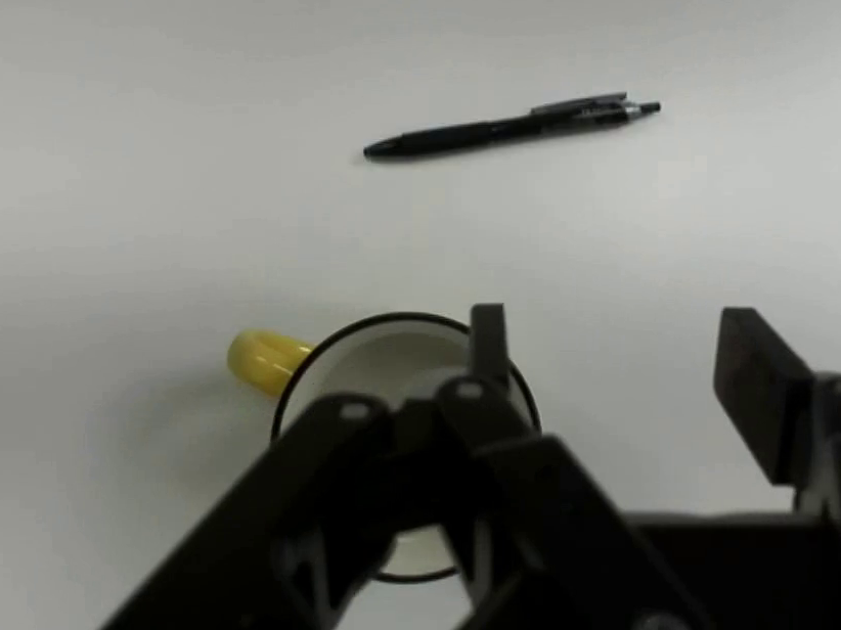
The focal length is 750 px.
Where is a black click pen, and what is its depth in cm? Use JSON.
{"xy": [498, 134], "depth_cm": 35.0}
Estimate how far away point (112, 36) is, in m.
0.346
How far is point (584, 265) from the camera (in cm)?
35.3
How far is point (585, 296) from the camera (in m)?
0.353
